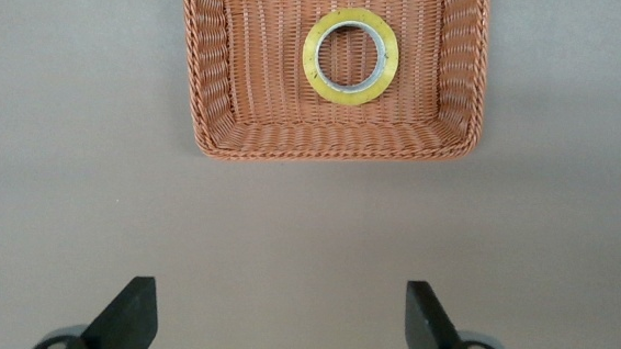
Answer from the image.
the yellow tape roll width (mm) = 111
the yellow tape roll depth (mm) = 511
